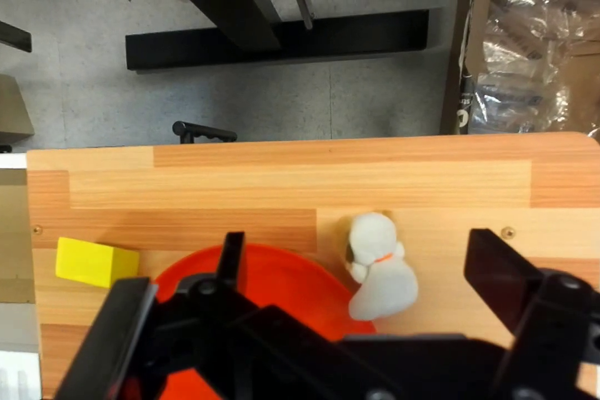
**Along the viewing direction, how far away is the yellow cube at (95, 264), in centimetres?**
Roughly 26.7 centimetres from the viewpoint.

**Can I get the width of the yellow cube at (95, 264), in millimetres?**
27 millimetres wide.

